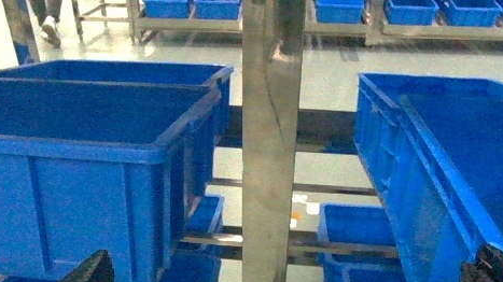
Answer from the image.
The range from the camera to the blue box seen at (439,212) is 16.6 inches.
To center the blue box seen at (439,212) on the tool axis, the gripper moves 6.7 inches to the right and 7.5 inches down.
